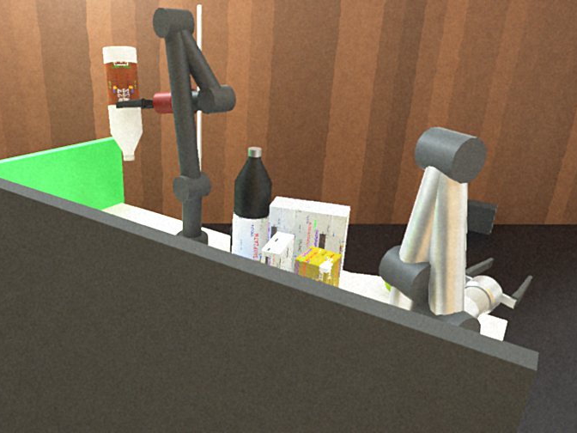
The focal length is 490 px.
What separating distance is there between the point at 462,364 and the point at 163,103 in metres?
1.142

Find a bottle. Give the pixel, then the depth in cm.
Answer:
(252, 207), 111.2 cm

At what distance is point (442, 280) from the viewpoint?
0.897 m

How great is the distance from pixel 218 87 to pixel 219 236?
1.385ft

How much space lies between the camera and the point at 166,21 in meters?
1.118

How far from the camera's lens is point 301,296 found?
34.7 cm

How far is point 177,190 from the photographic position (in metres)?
1.247

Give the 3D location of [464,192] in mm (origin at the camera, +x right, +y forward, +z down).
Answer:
(311, 882, -43)

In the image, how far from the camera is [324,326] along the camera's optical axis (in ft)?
1.132

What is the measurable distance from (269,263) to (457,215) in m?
0.357

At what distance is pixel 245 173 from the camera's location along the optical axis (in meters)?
1.102

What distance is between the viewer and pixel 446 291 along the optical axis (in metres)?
0.897

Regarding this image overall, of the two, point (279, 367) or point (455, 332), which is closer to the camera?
point (455, 332)

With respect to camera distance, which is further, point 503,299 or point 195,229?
point 195,229

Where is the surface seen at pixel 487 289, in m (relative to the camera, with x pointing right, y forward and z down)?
(0.398, 1.000, 0.146)

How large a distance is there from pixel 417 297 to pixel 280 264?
267 mm

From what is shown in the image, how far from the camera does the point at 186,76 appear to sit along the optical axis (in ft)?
3.855

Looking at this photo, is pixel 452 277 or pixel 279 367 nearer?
pixel 279 367
